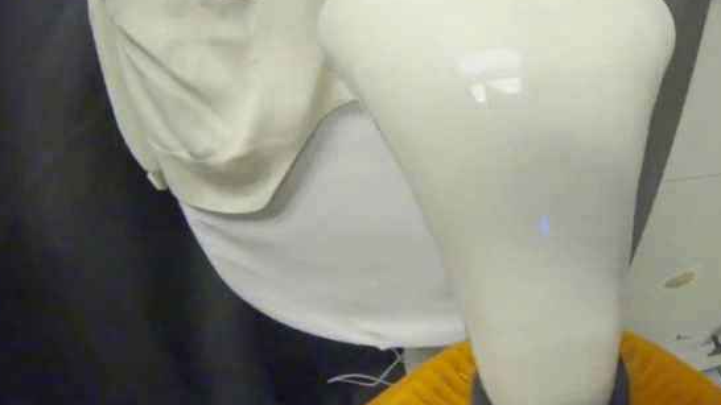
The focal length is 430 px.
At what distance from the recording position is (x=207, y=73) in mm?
257

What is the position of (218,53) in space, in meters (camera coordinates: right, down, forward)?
(-0.101, -0.098, 0.248)

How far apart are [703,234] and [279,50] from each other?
330 millimetres

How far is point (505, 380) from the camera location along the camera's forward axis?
0.099m

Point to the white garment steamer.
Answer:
(510, 168)

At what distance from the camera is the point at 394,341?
1.405ft

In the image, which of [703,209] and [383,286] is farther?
[383,286]

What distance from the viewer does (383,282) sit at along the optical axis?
0.366 meters

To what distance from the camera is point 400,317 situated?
398 mm

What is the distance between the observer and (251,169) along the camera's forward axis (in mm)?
298

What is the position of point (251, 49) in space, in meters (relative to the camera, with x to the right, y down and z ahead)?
(-0.076, -0.098, 0.241)

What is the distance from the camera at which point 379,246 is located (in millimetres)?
332

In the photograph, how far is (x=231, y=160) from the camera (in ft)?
0.969

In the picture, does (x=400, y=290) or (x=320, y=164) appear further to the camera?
(x=400, y=290)

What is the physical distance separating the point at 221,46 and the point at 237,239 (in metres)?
0.189

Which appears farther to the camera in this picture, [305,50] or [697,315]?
[697,315]

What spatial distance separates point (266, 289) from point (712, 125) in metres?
0.405

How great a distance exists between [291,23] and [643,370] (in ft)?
0.812
